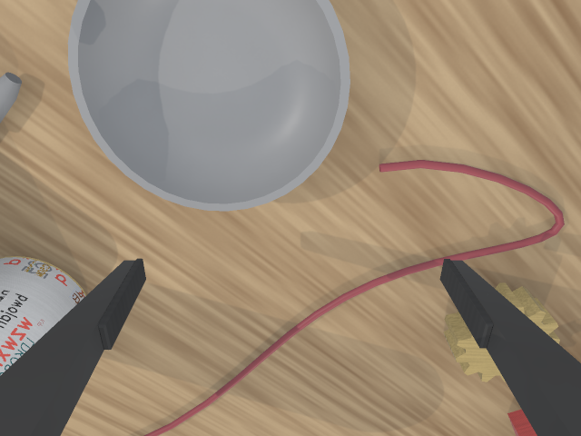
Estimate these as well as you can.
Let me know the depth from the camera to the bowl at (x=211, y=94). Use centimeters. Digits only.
15.2

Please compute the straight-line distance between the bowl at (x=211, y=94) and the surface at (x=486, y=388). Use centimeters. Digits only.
21.1

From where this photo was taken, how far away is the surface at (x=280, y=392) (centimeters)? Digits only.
23.4

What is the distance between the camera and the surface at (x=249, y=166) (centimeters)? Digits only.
16.1

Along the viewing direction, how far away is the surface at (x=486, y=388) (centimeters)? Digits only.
23.5

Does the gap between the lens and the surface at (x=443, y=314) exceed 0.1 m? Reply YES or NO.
YES.

